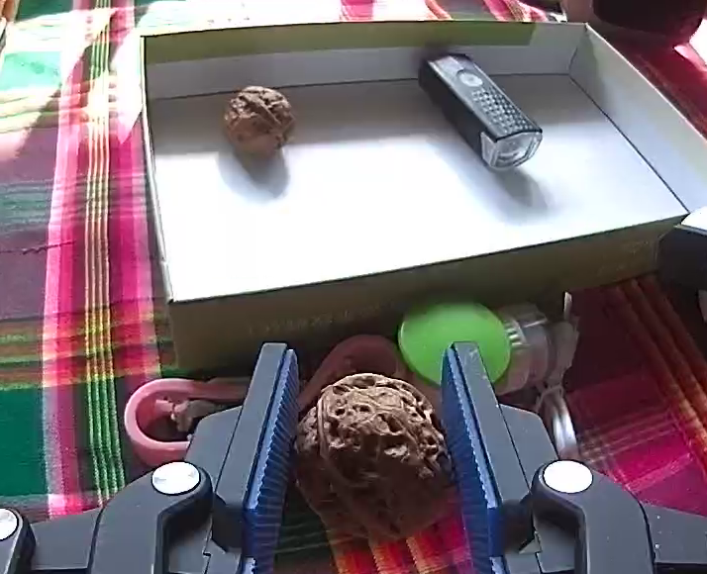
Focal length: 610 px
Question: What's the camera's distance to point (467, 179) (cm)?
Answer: 25.6 centimeters

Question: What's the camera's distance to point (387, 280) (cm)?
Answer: 17.4 centimeters

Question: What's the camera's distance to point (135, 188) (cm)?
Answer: 22.7 centimeters

